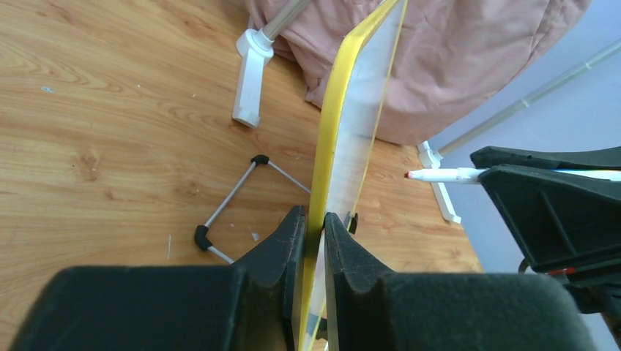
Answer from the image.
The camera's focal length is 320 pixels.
> Do I correct left or right to get aligned with the marker @ 447,175? Reply in plain English.
That's right.
> what depth is the marker @ 447,175 at
Reply in plain English.
Somewhere near 18.4 cm.
